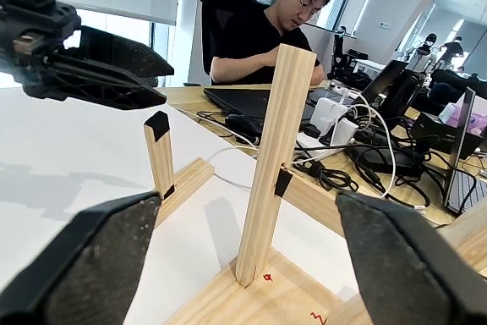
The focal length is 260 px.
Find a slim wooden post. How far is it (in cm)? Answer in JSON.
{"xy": [294, 68], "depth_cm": 19.3}
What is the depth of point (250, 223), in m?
0.232
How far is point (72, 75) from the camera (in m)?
0.181
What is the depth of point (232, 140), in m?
0.573
